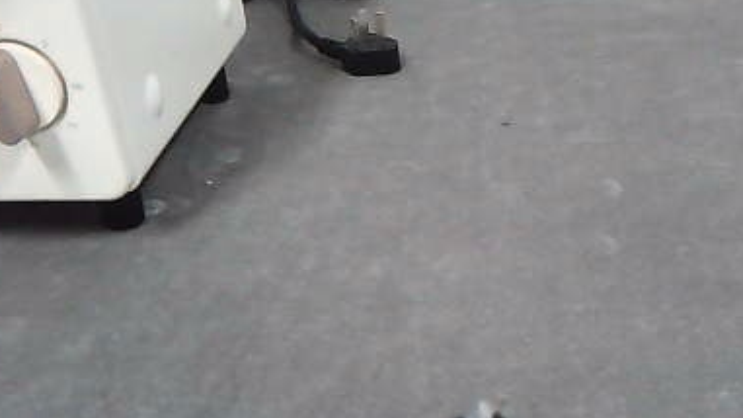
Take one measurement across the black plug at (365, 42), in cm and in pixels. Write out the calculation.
Physical size ≈ 3.4 cm
Opposite edges: (344, 42), (396, 42)
Apparent size = 396 − 344 = 52 px
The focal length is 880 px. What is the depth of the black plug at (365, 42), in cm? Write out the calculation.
Depth = focal length × physical size ÷ apparent size = 880 × 3.4 ÷ 52 = 57.5 cm
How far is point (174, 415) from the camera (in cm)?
30.1
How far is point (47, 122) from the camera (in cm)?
34.4
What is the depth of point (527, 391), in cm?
31.0
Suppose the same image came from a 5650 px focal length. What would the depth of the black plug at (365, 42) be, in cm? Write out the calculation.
Depth = focal length × physical size ÷ apparent size = 5650 × 3.4 ÷ 52 = 369.4 cm
